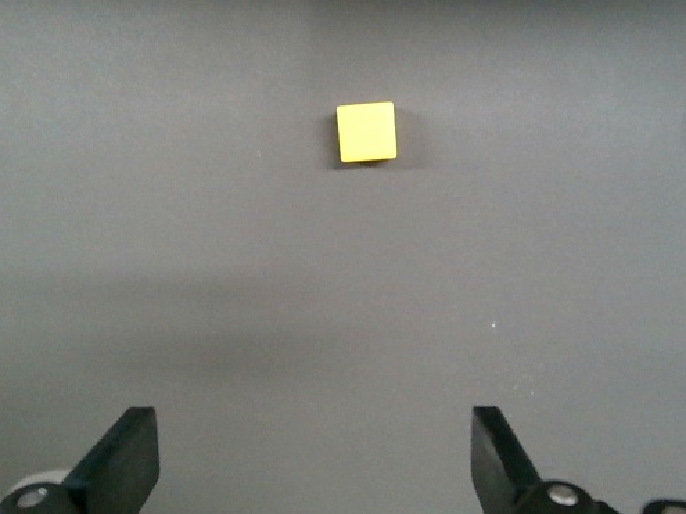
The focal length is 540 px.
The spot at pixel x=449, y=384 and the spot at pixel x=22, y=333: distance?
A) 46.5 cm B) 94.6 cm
A)
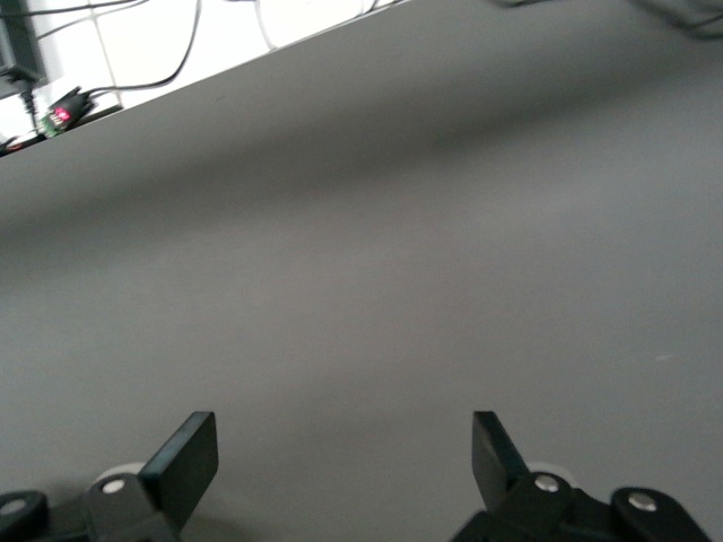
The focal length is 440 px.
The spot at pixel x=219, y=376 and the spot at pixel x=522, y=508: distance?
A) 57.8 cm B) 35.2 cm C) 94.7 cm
A)
